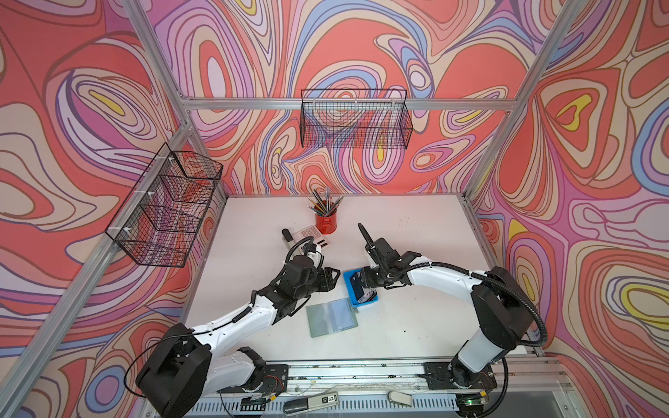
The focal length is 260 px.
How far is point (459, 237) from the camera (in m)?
1.109
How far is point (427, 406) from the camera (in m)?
0.708
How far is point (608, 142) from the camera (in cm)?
62.9
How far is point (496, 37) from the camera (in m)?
0.798
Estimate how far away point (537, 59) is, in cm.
82.4
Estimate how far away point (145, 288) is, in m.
0.762
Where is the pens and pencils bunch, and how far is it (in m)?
(325, 208), 1.064 m
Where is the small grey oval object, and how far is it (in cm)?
(395, 396), 69.1 cm
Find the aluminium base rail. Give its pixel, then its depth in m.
(362, 376), 0.761 m
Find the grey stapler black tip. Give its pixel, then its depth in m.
(285, 232), 1.037 m
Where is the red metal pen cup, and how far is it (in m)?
(325, 225), 1.044 m
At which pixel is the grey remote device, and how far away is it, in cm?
(327, 399), 68.1 cm
